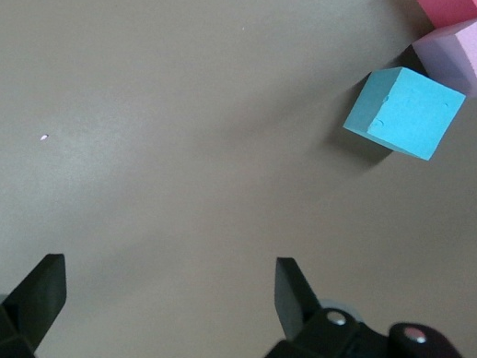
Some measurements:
Q: What would it take, sideways and vertically, for the arm to point at the light blue block at 404,111 (centimeters)? Leave out the unit. Use signs: + is left and down.
A: -18.8, -7.5
Q: Approach-axis distance from fingertips to the light blue block at 404,111, please. Report lengths in centimeters. Leave out the unit.
A: 14.1
